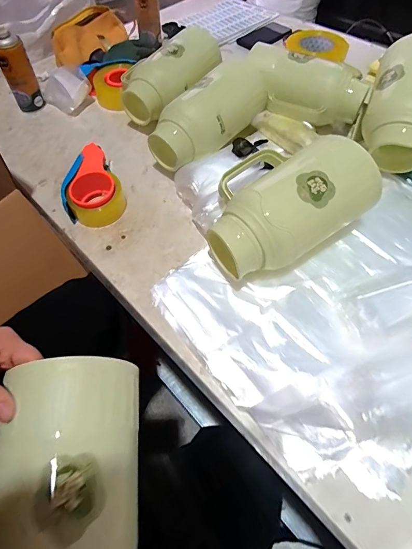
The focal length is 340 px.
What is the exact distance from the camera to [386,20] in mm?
1704

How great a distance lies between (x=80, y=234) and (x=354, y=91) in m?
0.60

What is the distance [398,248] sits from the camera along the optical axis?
571 millimetres

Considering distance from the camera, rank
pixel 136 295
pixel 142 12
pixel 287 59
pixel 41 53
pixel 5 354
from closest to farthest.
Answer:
1. pixel 5 354
2. pixel 136 295
3. pixel 287 59
4. pixel 142 12
5. pixel 41 53

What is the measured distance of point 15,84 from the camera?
2.388 feet

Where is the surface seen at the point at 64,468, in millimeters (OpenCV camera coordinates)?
(-114, 151, 295)

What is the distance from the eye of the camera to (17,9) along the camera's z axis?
0.98 m

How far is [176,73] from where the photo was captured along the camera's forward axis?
0.67 meters

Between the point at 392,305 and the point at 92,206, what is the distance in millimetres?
472

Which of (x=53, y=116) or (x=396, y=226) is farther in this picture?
(x=53, y=116)

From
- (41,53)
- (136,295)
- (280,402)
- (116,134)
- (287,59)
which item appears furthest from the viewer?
(41,53)

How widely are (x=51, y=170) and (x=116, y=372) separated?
0.52 metres

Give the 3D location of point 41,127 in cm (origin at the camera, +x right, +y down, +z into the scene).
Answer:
(-39.1, -35.0, 74.3)

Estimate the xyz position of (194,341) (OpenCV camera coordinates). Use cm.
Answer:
(-1.8, 8.7, 49.9)

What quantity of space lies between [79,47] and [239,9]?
0.56 m

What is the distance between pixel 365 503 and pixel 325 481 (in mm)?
43

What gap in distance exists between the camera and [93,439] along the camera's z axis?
0.31 meters

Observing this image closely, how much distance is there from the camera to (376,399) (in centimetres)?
42.3

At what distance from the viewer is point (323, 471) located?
44.1cm

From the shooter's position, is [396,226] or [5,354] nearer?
[5,354]

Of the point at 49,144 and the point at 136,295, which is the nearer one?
the point at 136,295

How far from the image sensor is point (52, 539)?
0.28 m

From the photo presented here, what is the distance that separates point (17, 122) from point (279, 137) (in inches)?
24.46
